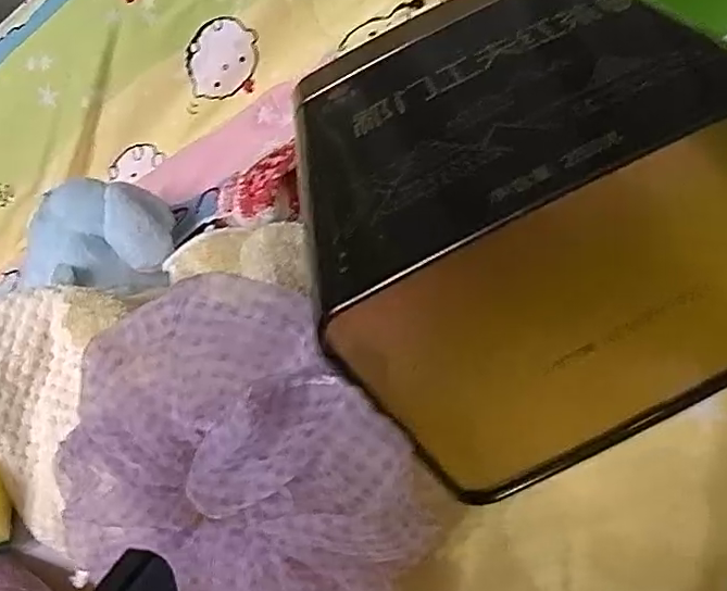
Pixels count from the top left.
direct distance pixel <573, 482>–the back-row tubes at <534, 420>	not visible
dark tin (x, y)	<546, 222>
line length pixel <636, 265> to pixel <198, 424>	112 mm
